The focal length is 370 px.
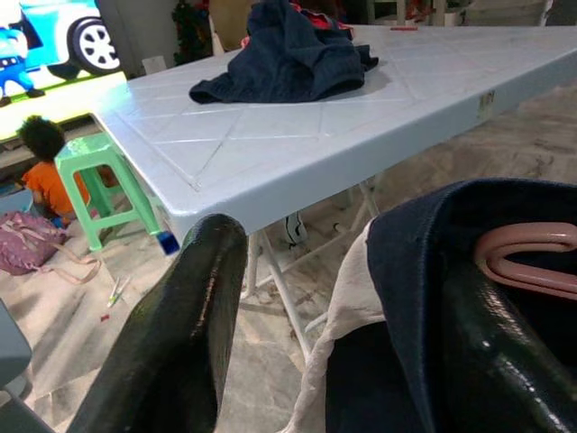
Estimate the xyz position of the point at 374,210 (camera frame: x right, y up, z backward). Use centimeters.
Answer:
(21.9, 1.6, -98.9)

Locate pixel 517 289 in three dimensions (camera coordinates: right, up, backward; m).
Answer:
(0.053, -0.017, -0.086)

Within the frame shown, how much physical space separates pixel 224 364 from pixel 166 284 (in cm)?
2.1

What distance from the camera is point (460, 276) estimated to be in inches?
2.79

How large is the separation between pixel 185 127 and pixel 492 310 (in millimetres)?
467

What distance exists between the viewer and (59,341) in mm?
1181

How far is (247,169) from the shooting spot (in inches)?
13.33

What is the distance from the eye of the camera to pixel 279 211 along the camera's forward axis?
1.045ft

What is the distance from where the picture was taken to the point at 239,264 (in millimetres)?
90

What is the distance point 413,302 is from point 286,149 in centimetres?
30.4

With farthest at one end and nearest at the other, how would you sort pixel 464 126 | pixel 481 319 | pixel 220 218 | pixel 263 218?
pixel 464 126 > pixel 263 218 > pixel 220 218 > pixel 481 319

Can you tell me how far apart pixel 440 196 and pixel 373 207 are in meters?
0.93

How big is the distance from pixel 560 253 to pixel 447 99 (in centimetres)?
37.7

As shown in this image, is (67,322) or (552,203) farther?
(67,322)

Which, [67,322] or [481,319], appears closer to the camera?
[481,319]

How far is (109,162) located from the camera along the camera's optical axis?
1.46m

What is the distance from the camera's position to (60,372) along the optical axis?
108.2 centimetres

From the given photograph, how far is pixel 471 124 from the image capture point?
42.8 centimetres

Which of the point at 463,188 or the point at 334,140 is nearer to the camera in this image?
the point at 463,188

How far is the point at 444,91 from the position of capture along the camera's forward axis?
0.44 m

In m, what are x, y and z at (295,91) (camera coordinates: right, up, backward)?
(0.003, 0.167, -0.491)

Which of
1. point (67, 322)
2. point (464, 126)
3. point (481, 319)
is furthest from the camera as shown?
point (67, 322)

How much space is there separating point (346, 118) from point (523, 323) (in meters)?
0.37
